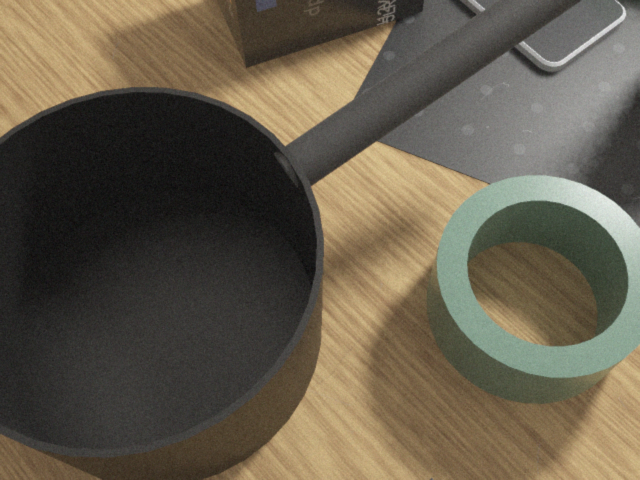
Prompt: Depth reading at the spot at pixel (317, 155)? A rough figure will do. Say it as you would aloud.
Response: Thirteen inches.

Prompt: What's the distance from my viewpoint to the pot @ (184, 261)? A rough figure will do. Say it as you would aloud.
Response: Seventeen inches.

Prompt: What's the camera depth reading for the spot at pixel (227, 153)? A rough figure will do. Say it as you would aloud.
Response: Fifteen inches.

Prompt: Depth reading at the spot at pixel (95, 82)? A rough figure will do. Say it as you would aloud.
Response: Nineteen inches.

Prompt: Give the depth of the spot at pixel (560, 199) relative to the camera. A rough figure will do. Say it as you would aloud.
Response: Fifteen inches.

